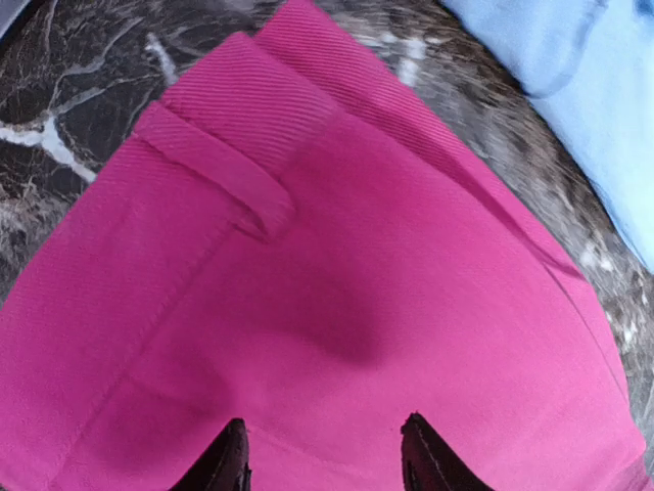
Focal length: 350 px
[request] Tell me which of the surface at column 238, row 472 and the surface at column 541, row 269 sits nearer to the lens. Reply in plain English.
[reply] Pretty sure it's the surface at column 238, row 472.
[request] I need the actual distance from the surface at column 238, row 472 to the surface at column 393, row 411, not the on-screen one. Use metres. A rough figure will do. Reply in plain English.
[reply] Around 0.06 meters.
[request] For this image, determine the depth of the surface at column 321, row 60. Use metres. A rough figure will do. Reply in plain English.
[reply] About 0.10 meters from the camera.
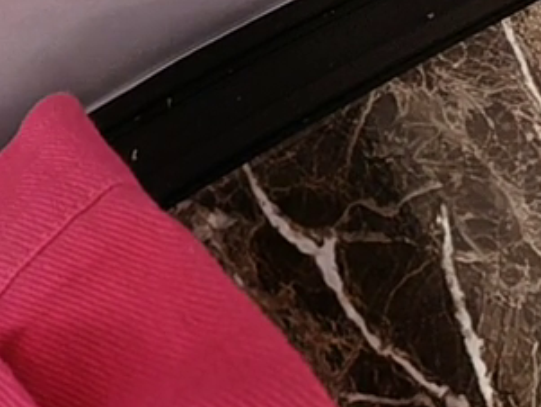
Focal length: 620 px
[request] Tell me which of the surface at column 299, row 301 and the surface at column 344, row 42 sits nearer to the lens. Reply in plain English.
[reply] Pretty sure it's the surface at column 299, row 301.
[request] I need the actual distance from the surface at column 299, row 301 to the surface at column 110, row 215, not the on-screen one. Use metres. A rough figure will do. Reply in plain English.
[reply] Around 0.09 meters.
[request] For this image, determine the depth of the surface at column 110, row 215. Use metres. A rough figure will do. Reply in plain English.
[reply] About 0.13 meters from the camera.
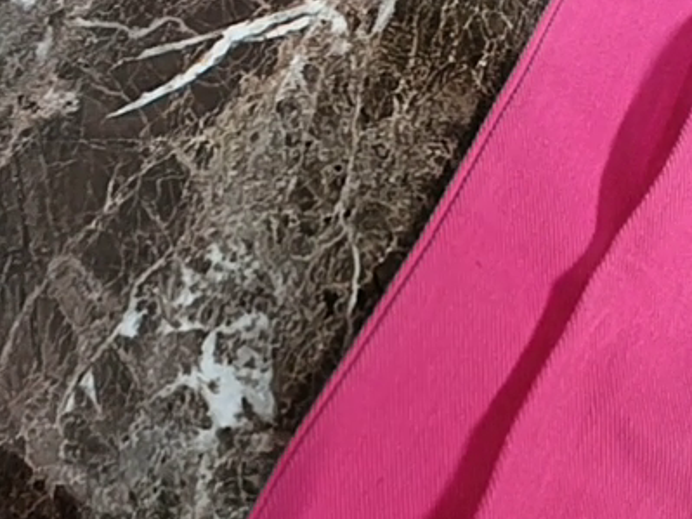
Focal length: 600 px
[request] I need the actual distance from the surface at column 533, row 400 to the surface at column 54, row 516, not the on-screen one. Use metres. A rough figure will do. Reply in plain English.
[reply] Around 0.15 meters.
[request] For this image, determine the depth of the surface at column 49, row 518. Use metres. A rough figure will do. Reply in plain English.
[reply] About 0.16 meters from the camera.
